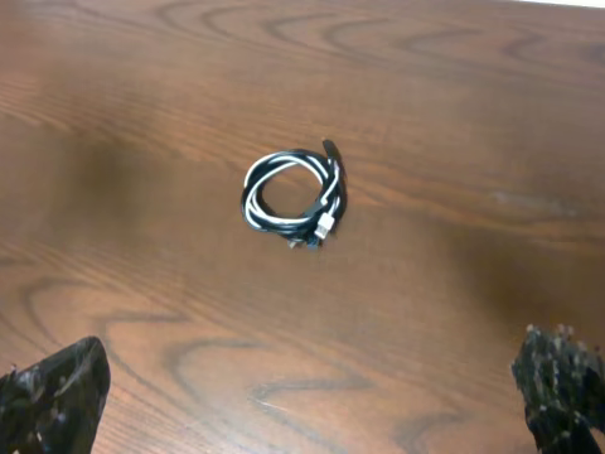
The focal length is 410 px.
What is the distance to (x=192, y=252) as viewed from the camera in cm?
46.4

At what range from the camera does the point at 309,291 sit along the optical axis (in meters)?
0.42

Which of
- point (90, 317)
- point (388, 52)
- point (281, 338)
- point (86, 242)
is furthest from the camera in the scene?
point (388, 52)

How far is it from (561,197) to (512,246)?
78 mm

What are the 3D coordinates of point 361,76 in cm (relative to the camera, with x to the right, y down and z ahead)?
(7.7, -19.7, 53.2)

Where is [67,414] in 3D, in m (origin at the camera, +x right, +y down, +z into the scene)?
(-0.048, 0.038, 0.083)

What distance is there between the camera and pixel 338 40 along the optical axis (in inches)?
22.23

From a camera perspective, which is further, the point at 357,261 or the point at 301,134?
the point at 301,134

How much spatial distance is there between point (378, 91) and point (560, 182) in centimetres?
23.3

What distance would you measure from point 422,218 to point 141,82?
44.3 centimetres

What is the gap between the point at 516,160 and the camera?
1.469 feet

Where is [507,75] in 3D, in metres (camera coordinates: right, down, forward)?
(0.251, -0.187, 0.497)

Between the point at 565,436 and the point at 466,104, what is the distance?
472 millimetres

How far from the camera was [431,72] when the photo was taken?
20.35 inches

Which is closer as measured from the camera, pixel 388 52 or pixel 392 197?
pixel 392 197

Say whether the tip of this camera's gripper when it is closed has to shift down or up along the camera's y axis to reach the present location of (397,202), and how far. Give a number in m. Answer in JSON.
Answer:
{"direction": "up", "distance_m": 0.061}

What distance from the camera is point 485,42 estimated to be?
1.715 feet

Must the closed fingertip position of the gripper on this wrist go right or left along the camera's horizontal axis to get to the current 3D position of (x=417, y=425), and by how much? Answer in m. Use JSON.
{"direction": "right", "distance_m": 0.101}

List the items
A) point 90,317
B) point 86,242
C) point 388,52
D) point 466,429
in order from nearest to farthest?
point 466,429, point 90,317, point 86,242, point 388,52

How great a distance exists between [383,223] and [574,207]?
0.19 metres

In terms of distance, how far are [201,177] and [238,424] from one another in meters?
0.28

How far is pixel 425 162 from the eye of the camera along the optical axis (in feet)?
1.52

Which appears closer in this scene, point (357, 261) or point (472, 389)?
point (472, 389)

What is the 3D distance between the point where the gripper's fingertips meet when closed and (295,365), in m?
0.32

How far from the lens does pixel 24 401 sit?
0.07 metres

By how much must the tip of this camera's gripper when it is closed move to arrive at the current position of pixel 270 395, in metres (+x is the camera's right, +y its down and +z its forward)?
(-0.031, 0.125, 0.293)

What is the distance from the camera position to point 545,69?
0.49 m
